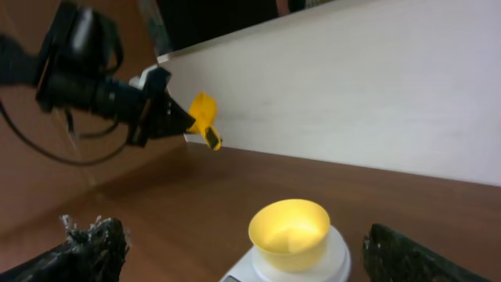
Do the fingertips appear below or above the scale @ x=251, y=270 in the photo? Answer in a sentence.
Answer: In the photo, the fingertips are above the scale @ x=251, y=270.
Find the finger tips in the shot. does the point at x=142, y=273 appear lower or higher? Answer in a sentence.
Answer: In the shot, the point at x=142, y=273 appears lower than the finger tips.
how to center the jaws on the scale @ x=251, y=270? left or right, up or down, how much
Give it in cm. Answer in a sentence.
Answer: Jog 0.4 cm to the right and 26.8 cm down.
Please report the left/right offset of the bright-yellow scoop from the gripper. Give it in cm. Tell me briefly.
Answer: 6.9 cm to the left.
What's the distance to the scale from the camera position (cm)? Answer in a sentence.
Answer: It's roughly 38.4 cm from the lens.
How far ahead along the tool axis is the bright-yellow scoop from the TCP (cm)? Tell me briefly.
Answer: 28.5 cm.
